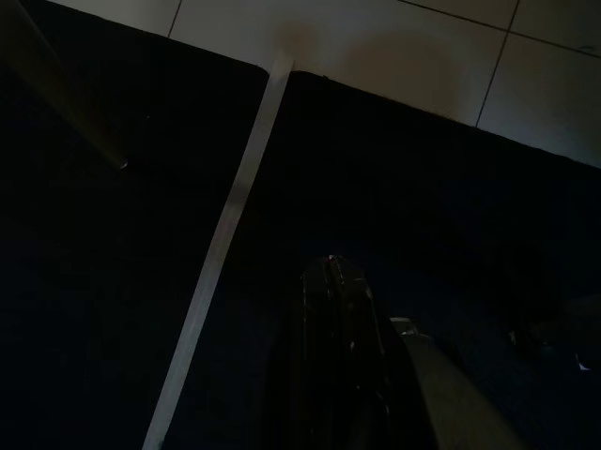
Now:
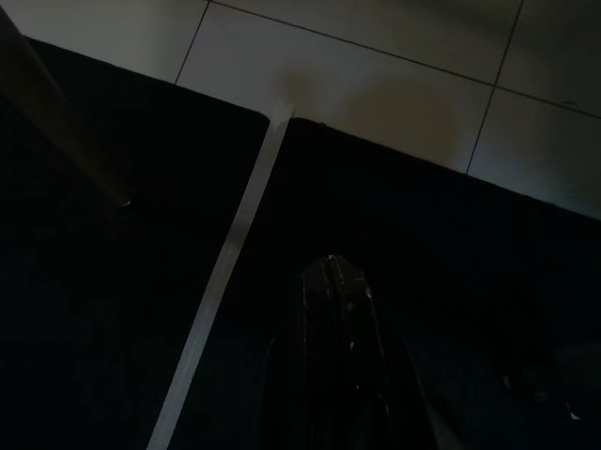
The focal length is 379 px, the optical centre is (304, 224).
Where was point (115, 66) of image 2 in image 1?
[105, 19]
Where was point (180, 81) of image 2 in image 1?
[173, 33]
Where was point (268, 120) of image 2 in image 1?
[267, 74]
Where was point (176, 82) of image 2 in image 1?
[169, 34]
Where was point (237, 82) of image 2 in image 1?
[233, 34]
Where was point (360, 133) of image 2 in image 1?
[364, 86]
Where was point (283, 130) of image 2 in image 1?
[283, 85]
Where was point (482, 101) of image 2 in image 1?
[493, 49]
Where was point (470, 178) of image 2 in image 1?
[480, 131]
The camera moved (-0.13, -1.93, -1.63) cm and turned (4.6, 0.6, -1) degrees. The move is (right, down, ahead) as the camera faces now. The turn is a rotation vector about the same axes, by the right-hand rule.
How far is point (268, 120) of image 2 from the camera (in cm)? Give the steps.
Match in image 1: (267, 74)
Lens distortion: small
Corrected for the turn = (267, 74) rotated by (-4.6, -0.6, 1) degrees = (266, 107)
Shift in y = 107 - 120 = -13 px
Pixels from centre = 107 - 224 = -117 px
Depth = (focal length · move down - pixels from centre · move ahead) / shift = (379 · (-1.93) - (-117) · (-1.63)) / (-13) = (-731.47 - 190.71) / (-13) = -922.18 / (-13) = 70.9 cm
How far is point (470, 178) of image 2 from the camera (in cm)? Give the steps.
Match in image 1: (480, 131)
Lens distortion: small
Corrected for the turn = (480, 131) rotated by (-4.6, -0.6, 1) degrees = (474, 166)
Shift in y = 166 - 178 = -12 px
Pixels from centre = 166 - 224 = -58 px
Depth = (focal length · move down - pixels from centre · move ahead) / shift = (379 · (-1.93) - (-58) · (-1.63)) / (-12) = (-731.47 - 94.54) / (-12) = -826.01 / (-12) = 68.8 cm
